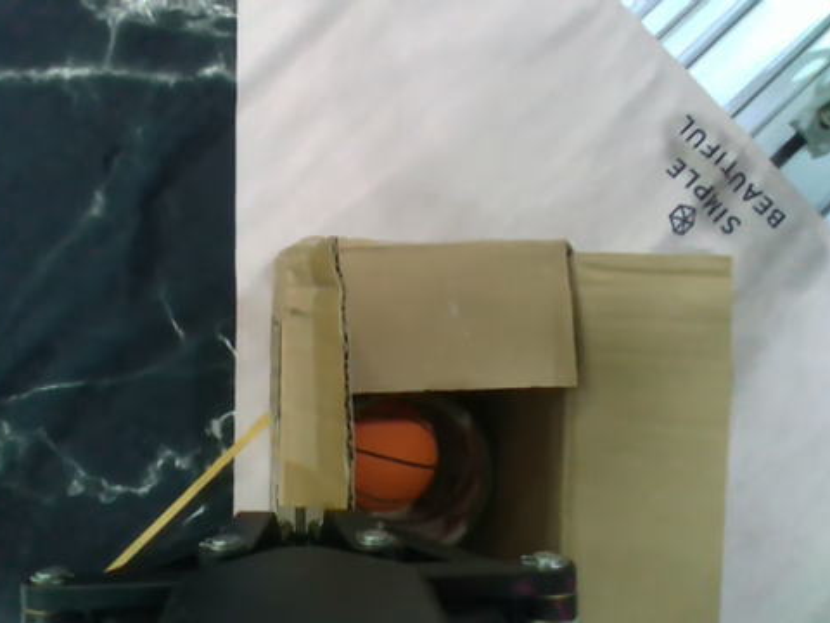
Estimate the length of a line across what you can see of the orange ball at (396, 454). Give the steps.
Physical size: about 4.6 cm
Opposite edges: (396, 419), (396, 509)
Size in pixels = 509 - 419 = 90 px
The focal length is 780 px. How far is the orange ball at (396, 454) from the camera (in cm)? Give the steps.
Distance = focal length * physical size / size in pixels = 780 * 4.6 / 90 = 39.9 cm
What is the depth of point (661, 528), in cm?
29.1
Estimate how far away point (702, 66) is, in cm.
45.8
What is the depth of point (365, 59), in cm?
44.0
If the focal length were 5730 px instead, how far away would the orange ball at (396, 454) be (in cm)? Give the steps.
Distance = focal length * physical size / size in pixels = 5730 * 4.6 / 90 = 292.9 cm
